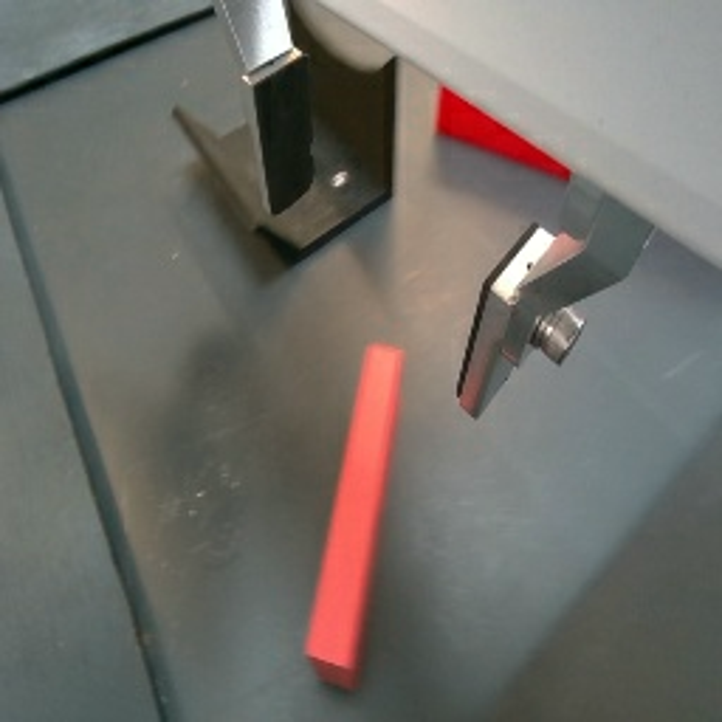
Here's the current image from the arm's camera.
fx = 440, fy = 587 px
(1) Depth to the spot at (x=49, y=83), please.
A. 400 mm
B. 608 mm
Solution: A. 400 mm
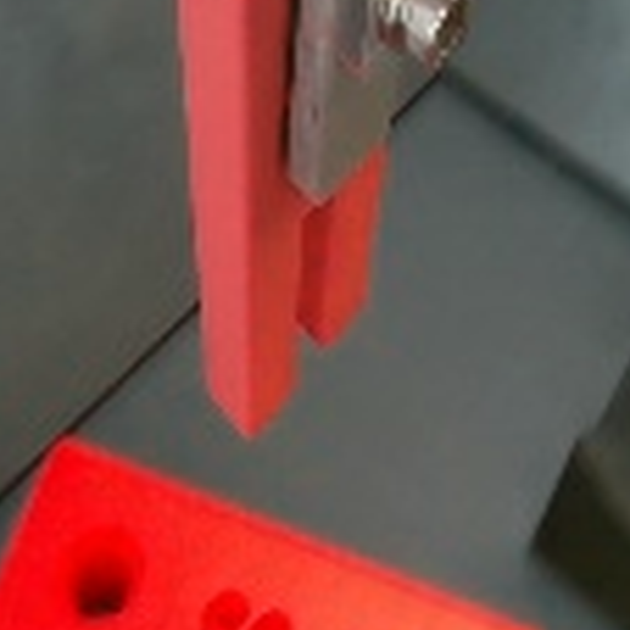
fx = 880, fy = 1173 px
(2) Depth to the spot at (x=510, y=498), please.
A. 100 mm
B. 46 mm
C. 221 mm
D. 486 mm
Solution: D. 486 mm
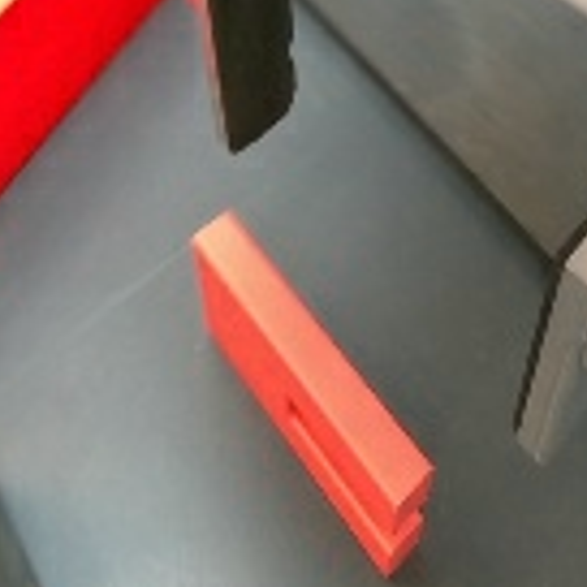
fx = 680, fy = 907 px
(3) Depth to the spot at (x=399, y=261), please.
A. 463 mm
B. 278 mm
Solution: B. 278 mm
